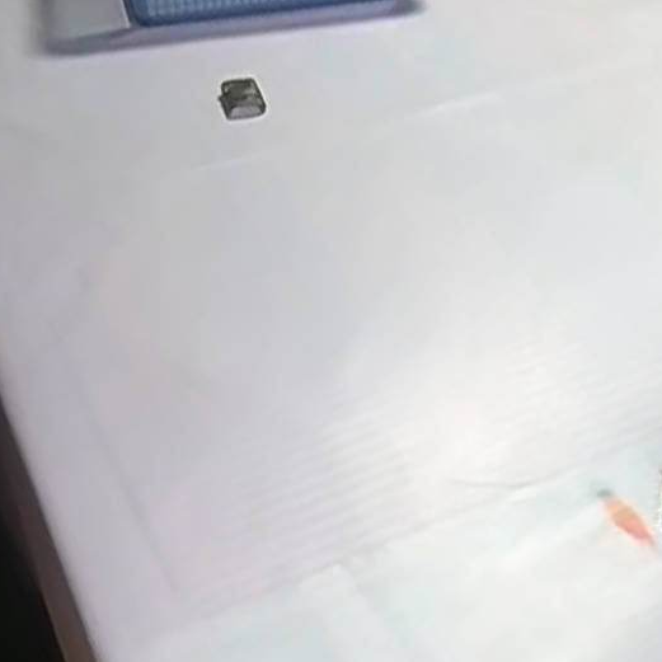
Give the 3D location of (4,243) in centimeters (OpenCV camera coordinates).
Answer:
(-17.7, -4.8, 52.3)

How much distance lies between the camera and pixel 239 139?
0.63 m

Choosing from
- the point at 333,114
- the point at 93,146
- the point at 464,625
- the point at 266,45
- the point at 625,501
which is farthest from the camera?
the point at 266,45

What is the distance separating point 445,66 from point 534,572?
453 mm

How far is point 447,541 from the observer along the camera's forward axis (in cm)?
37.2

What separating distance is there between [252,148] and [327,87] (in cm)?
9.9

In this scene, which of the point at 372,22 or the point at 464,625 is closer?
the point at 464,625

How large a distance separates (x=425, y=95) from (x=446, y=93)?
0.64 inches

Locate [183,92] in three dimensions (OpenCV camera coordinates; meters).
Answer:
(-0.101, -0.164, 0.660)

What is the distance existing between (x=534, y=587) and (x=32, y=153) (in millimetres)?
395

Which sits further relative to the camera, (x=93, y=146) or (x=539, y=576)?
(x=93, y=146)

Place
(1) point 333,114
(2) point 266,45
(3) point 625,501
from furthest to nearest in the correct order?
(2) point 266,45, (1) point 333,114, (3) point 625,501

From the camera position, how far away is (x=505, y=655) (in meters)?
0.34

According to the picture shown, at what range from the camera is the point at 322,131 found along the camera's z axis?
2.101 feet

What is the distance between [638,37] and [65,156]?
0.45 meters

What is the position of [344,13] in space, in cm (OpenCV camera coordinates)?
(1.2, -26.8, 80.8)

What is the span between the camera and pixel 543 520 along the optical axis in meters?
0.38

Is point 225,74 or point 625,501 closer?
point 625,501

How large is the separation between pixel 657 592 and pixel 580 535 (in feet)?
0.11

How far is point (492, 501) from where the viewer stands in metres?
0.39

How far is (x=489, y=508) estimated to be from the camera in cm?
38.2

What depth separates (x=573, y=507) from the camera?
0.38 metres

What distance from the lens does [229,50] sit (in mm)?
728
